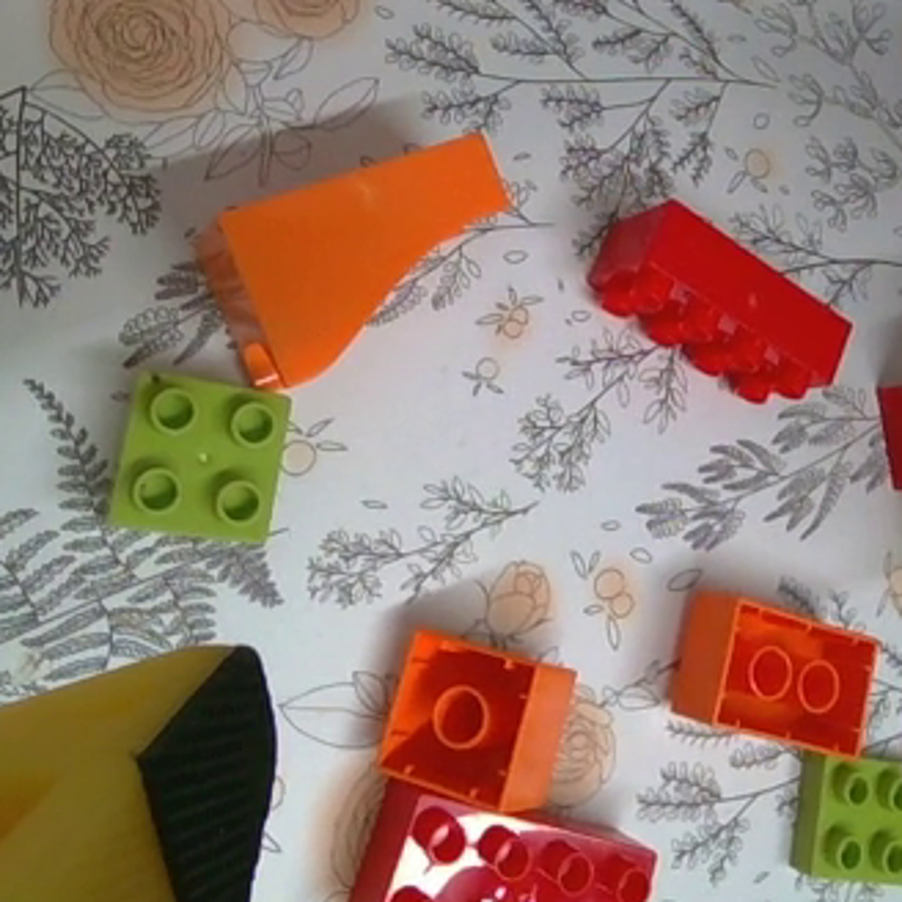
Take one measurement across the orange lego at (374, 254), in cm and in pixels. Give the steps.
True span ≈ 6.7 cm
Endpoints: (222, 313), (507, 203)
Span in the image = √((507 − 222)² + (313 − 203)²) = 305 px
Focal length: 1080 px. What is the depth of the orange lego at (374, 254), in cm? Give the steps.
Depth = focal length × true span ÷ span in the image = 1080 × 6.7 ÷ 305 = 23.7 cm
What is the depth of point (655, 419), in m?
0.291
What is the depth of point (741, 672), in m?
0.267
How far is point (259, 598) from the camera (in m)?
0.237
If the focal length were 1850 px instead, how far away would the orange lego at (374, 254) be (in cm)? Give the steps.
Depth = focal length × true span ÷ span in the image = 1850 × 6.7 ÷ 305 = 40.6 cm
